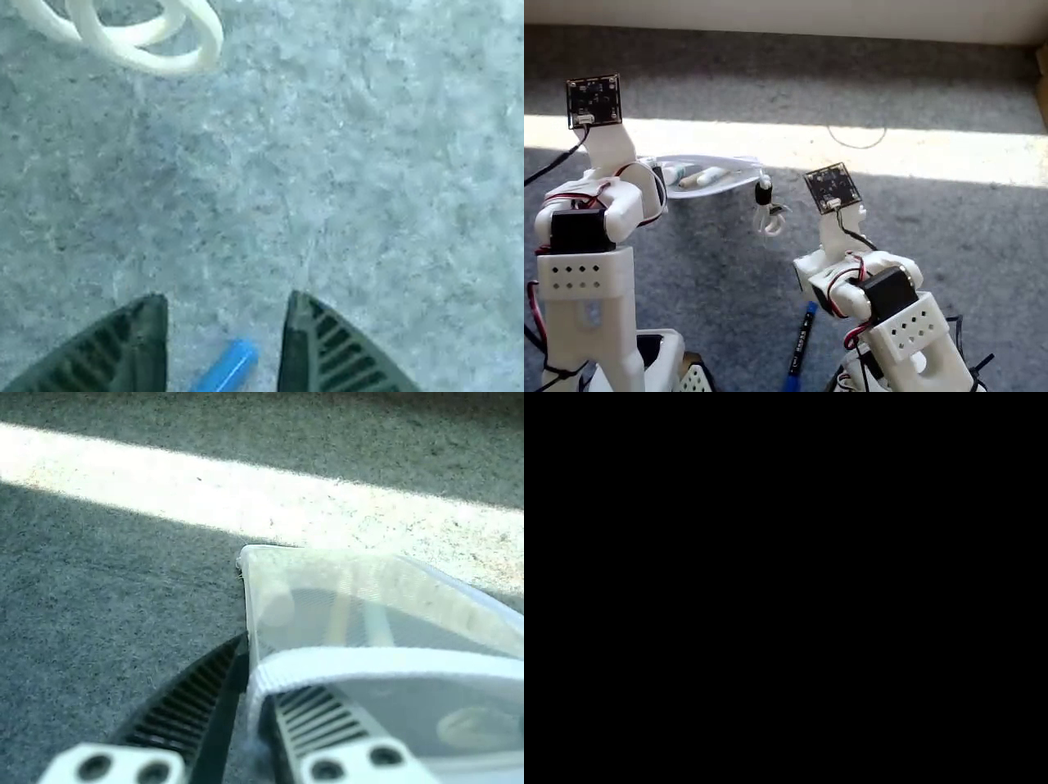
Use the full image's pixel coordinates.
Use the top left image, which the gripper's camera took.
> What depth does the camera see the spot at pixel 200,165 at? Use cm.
About 21.3 centimetres
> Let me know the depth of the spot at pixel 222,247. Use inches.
About 8.3 inches
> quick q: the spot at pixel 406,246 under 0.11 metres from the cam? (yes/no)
No
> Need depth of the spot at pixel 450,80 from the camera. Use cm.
About 21.3 centimetres
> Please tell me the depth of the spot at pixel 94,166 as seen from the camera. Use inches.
About 8.4 inches
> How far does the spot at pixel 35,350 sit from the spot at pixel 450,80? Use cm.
About 15.4 centimetres
